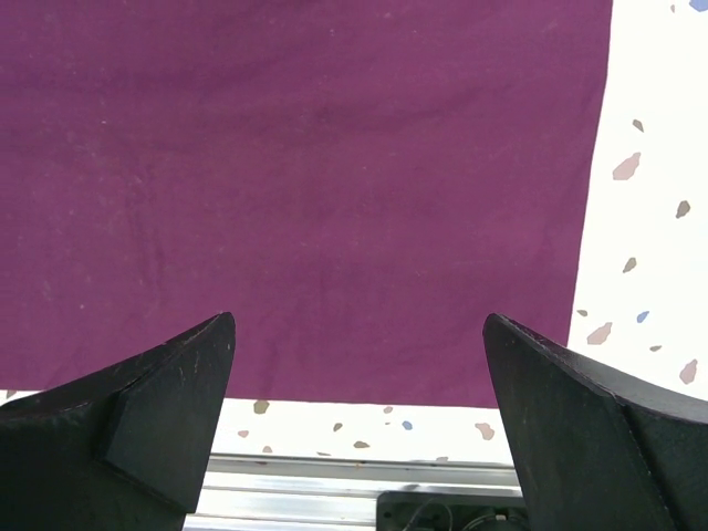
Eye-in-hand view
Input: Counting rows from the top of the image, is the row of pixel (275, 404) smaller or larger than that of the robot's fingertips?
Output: Larger
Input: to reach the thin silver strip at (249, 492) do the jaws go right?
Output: No
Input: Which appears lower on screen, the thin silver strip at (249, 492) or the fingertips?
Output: The thin silver strip at (249, 492)
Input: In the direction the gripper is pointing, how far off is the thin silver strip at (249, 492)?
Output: 1.0 centimetres
